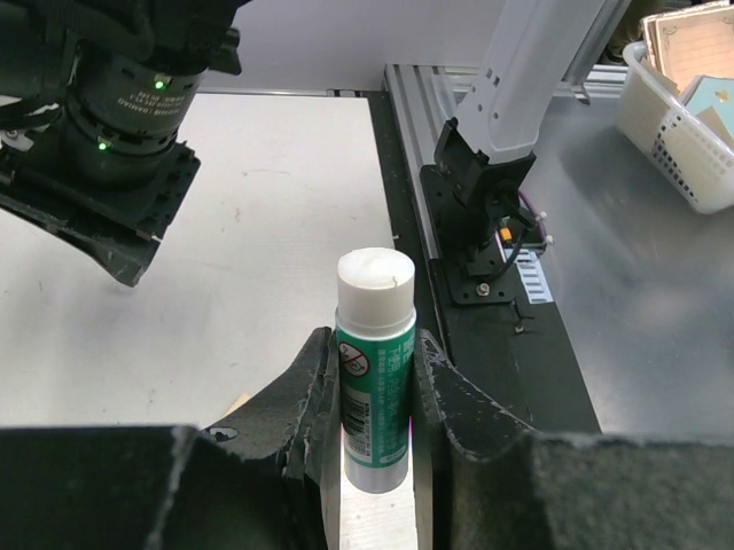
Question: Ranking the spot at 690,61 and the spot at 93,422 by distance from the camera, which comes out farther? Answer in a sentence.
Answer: Measured from the camera, the farther of the spot at 690,61 and the spot at 93,422 is the spot at 690,61.

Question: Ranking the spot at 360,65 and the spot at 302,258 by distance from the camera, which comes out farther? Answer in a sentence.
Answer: Measured from the camera, the farther of the spot at 360,65 and the spot at 302,258 is the spot at 360,65.

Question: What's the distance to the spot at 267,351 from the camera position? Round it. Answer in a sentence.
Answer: The range from the camera to the spot at 267,351 is 47 cm.

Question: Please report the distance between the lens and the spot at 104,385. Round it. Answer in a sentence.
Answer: The camera sees the spot at 104,385 at a depth of 43 cm.

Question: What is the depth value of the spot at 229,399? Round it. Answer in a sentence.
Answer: The spot at 229,399 has a depth from the camera of 44 cm.

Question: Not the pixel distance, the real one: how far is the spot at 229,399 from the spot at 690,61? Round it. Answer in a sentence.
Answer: A straight line from the spot at 229,399 to the spot at 690,61 would be 74 cm long.

